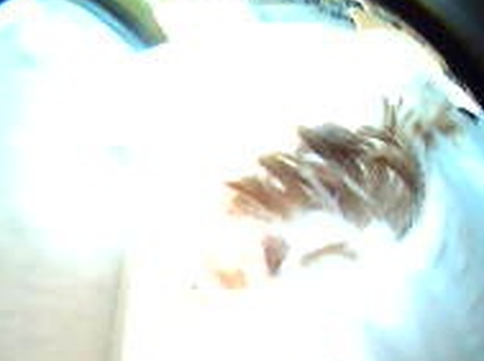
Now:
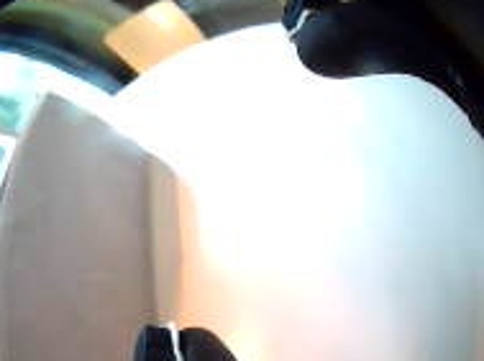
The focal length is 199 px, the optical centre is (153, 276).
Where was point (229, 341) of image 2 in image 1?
out of view
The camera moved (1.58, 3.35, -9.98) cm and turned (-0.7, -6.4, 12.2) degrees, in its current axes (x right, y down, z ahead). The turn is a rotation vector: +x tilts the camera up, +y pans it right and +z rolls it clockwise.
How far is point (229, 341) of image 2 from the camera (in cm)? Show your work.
In image 1: out of view, so can't triangulate
Depth by eye ≈ 15.8 cm
